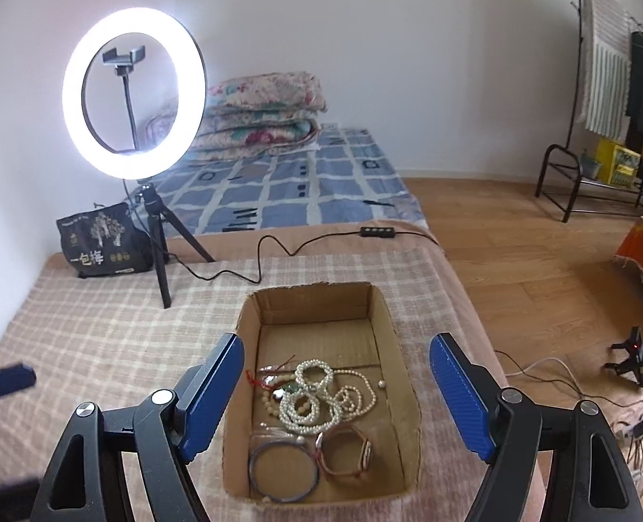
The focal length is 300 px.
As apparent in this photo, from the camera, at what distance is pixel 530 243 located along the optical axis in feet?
3.532

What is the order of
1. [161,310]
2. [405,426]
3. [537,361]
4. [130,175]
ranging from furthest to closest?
1. [537,361]
2. [161,310]
3. [130,175]
4. [405,426]

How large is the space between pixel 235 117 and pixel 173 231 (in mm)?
585

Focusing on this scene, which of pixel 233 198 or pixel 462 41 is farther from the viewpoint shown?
pixel 462 41

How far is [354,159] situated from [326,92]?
63.3 centimetres

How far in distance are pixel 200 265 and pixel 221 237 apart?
92 millimetres

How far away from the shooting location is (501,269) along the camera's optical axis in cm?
95.8

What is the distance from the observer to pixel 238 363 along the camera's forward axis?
10.8cm

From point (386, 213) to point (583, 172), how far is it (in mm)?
1422

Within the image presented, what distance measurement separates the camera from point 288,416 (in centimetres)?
28.2

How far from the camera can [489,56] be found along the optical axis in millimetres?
1152

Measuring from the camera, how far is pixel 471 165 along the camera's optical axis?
159.2 cm

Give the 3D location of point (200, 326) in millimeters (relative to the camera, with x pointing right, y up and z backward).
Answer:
(-182, -98, -408)

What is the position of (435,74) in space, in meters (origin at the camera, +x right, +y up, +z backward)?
(0.603, 1.012, -1.274)

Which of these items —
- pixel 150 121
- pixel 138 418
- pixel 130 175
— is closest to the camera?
pixel 138 418

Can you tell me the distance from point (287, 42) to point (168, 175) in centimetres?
89.7

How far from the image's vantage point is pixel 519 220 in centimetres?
123.4

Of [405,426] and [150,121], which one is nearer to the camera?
[405,426]

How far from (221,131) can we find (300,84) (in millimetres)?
358

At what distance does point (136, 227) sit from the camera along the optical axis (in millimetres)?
490

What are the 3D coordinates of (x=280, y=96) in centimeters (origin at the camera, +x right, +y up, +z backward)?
(-15.4, 58.7, -92.8)

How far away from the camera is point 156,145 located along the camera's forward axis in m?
0.345
